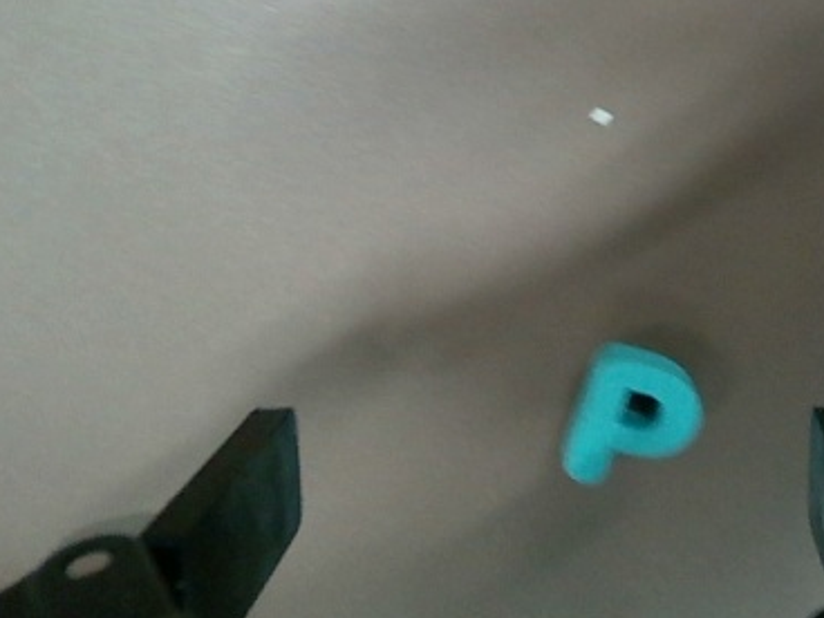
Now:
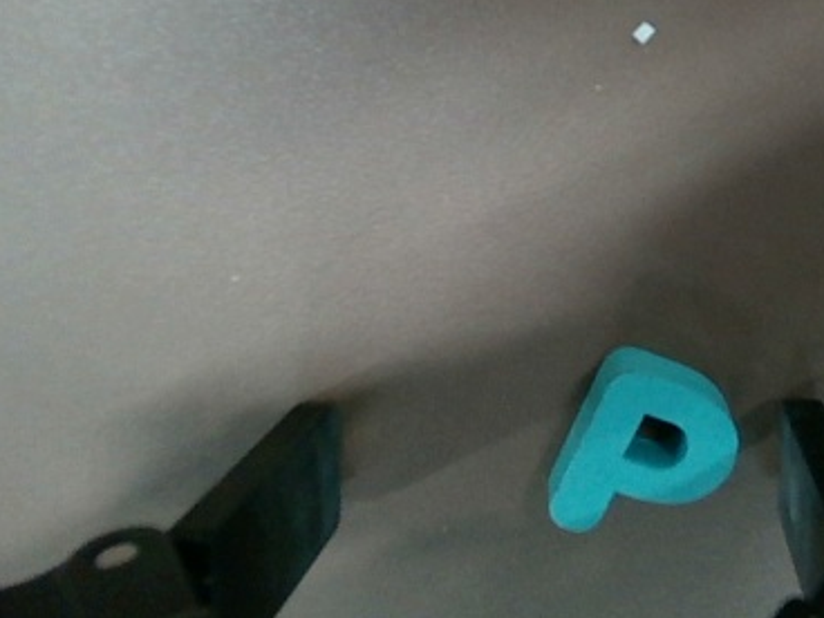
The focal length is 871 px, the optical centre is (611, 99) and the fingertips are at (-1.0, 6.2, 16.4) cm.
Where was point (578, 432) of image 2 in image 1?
[580, 405]
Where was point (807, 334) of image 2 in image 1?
[751, 326]
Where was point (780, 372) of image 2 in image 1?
[730, 355]
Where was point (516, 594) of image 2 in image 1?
[544, 530]
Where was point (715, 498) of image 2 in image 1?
[691, 453]
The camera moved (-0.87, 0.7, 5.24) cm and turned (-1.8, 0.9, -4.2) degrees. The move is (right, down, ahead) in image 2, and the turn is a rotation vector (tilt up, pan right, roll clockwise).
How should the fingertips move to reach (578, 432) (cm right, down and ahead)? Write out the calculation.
In image 1: (580, 405)
Lens distortion: small
Corrected for the turn = (580, 405) rotated by (1.8, -0.9, 4.2) degrees = (546, 371)
Parallax in y = 371 − 432 = -61 px
Pixels from centre = 371 − 99 = 272 px
Depth = (focal length × move down − pixels from centre × move ahead) / parallax = (871 × 0.7 − 272 × 5.24) / (-61) = (609.7 − 1425.28) / (-61) = -815.58 / (-61) = 13.4 cm
Right of the camera = (x − centre x) × depth / focal length = (578 − 611) × 13.4 / 871 = -0.5 cm
Down from the camera = (y − centre y) × depth / focal length = (432 − 99) × 13.4 / 871 = 5.1 cm
From the fingertips = (right, down, depth) − fingertips = (-0.5, 5.1, 13.4) − (-1.0, 6.2, 16.4) = (0.5, -1.1, -3.0) cm
Would the fingertips close on that exact spot? maybe
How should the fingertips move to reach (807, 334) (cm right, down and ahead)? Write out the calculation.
In image 1: (751, 326)
Lens distortion: small
Corrected for the turn = (751, 326) rotated by (1.8, -0.9, 4.2) degrees = (720, 306)
Parallax in x = 720 − 807 = -87 px
Pixels from centre = 720 − 611 = 109 px
Depth = (focal length × move right − pixels from centre × move ahead) / parallax = (871 × (-0.87) − 109 × 5.24) / (-87) = (-757.77 − 571.16) / (-87) = -1328.93 / (-87) = 15.3 cm
Right of the camera = (x − centre x) × depth / focal length = (807 − 611) × 15.3 / 871 = 3.4 cm
Down from the camera = (y − centre y) × depth / focal length = (334 − 99) × 15.3 / 871 = 4.1 cm
From the fingertips = (right, down, depth) − fingertips = (3.4, 4.1, 15.3) − (-1.0, 6.2, 16.4) = (4.4, -2.1, -1.1) cm
Would the fingertips close on that exact spot? no
